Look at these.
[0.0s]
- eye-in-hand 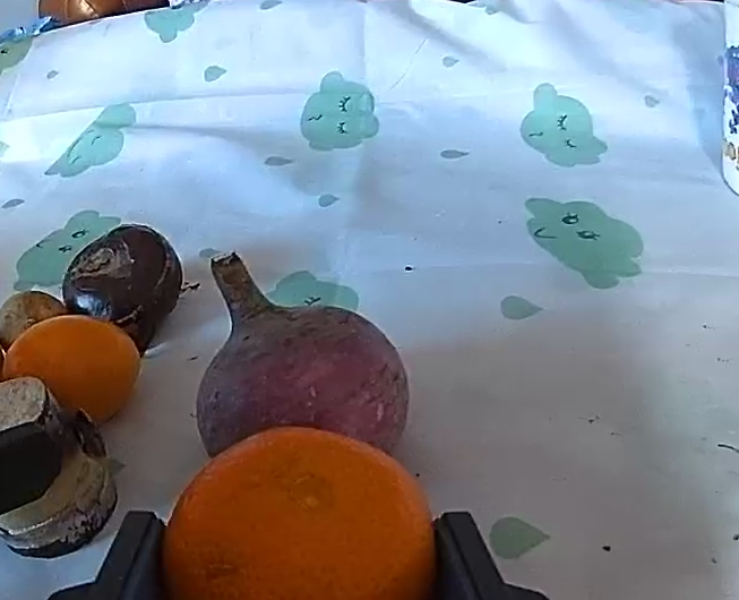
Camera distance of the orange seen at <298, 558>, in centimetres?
approximately 10 cm

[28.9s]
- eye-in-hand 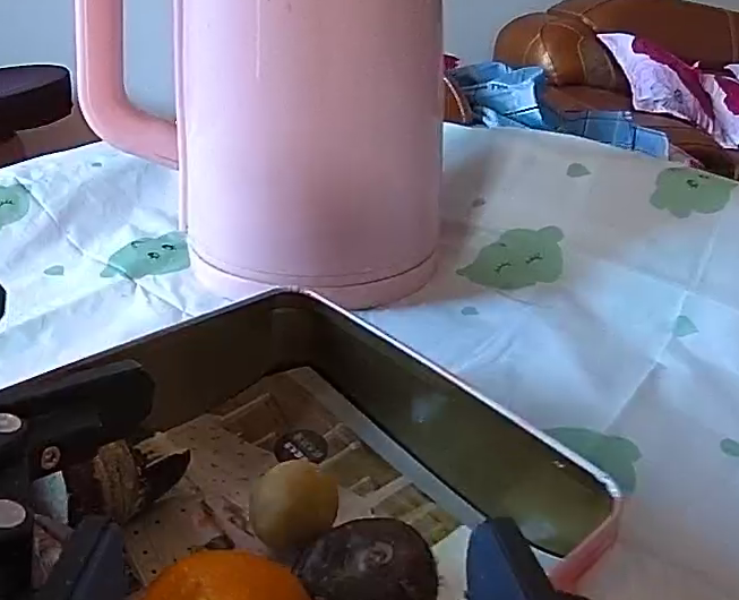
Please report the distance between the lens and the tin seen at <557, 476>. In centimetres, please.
approximately 19 cm

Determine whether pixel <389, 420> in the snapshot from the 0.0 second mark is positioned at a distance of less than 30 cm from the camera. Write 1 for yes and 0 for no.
1

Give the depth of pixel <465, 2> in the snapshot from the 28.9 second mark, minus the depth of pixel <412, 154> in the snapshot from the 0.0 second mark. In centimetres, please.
214 cm

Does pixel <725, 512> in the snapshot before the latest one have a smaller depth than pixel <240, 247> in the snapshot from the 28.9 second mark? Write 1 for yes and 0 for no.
1

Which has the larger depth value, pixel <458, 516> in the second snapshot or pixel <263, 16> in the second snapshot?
pixel <263, 16> in the second snapshot

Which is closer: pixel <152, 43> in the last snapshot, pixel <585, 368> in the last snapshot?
pixel <585, 368> in the last snapshot

